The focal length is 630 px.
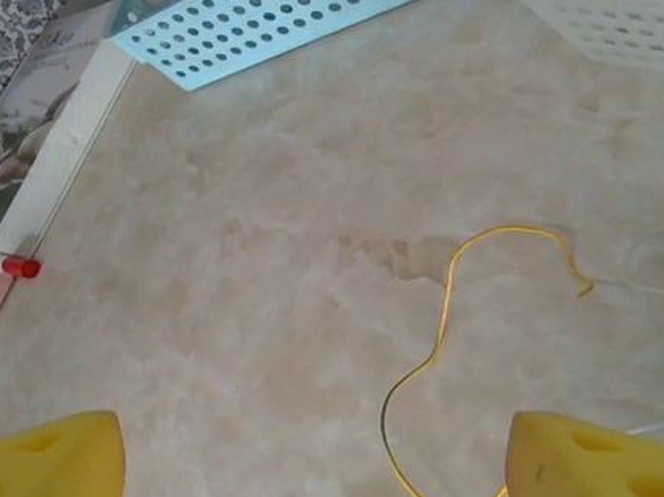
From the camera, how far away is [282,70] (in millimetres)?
458

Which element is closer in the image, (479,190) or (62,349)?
(479,190)

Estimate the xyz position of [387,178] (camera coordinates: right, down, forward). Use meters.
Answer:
(0.031, -0.040, 0.354)

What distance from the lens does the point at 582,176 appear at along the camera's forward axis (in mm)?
288

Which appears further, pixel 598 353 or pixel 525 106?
pixel 525 106

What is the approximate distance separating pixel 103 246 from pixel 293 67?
204 mm

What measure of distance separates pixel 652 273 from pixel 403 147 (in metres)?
0.151

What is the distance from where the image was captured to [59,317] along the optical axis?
0.475 metres

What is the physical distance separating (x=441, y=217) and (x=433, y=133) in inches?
2.21

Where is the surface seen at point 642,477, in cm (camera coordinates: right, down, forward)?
(3.5, 2.6, 7.4)

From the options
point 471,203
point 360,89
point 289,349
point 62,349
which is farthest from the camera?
point 62,349

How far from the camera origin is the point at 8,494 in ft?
0.221

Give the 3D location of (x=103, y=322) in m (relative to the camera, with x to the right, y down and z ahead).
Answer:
(-0.162, 0.052, 0.442)

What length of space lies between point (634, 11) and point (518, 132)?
9.5cm

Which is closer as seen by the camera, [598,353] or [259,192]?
[598,353]

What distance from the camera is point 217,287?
39.1 cm

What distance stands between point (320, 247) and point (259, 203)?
0.069 metres

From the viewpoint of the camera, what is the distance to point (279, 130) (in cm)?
42.7

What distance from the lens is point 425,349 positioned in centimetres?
29.4

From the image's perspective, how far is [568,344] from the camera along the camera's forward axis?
0.260m

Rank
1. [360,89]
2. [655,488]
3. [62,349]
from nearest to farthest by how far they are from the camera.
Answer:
[655,488] < [360,89] < [62,349]

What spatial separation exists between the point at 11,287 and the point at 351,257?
352mm

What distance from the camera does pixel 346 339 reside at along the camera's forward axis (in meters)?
0.321
